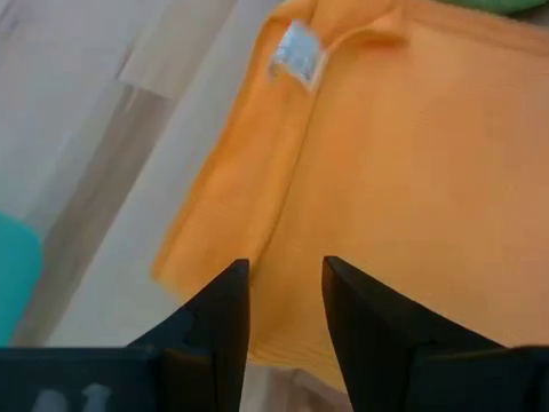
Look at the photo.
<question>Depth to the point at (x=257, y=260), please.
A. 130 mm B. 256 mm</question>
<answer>A.</answer>
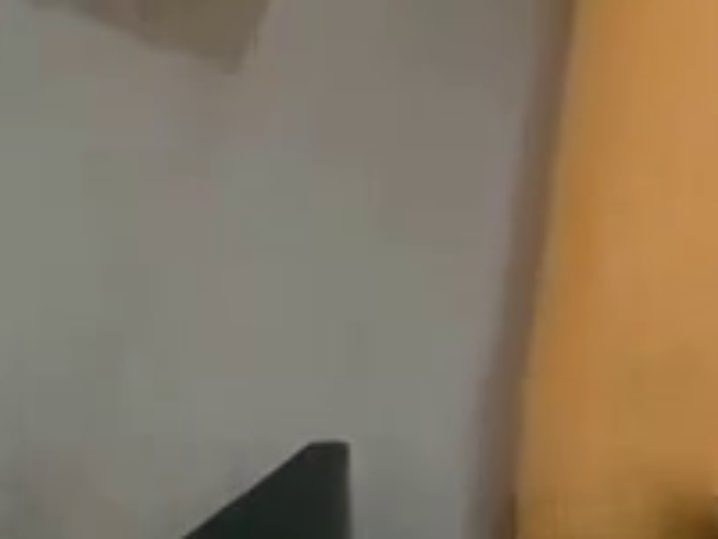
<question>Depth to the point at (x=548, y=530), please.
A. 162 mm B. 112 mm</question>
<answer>B.</answer>
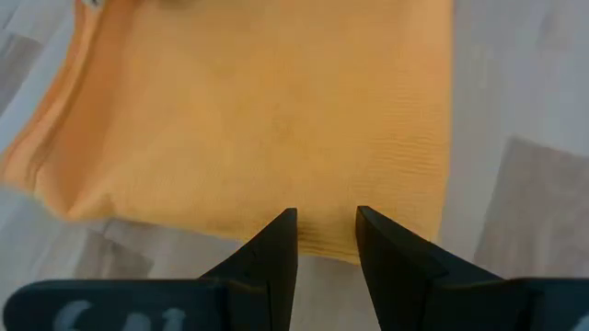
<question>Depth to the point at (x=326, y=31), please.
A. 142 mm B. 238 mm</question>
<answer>A.</answer>
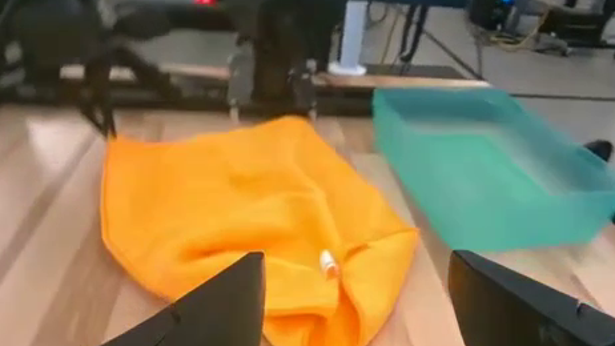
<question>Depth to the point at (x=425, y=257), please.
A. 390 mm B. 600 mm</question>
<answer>A.</answer>
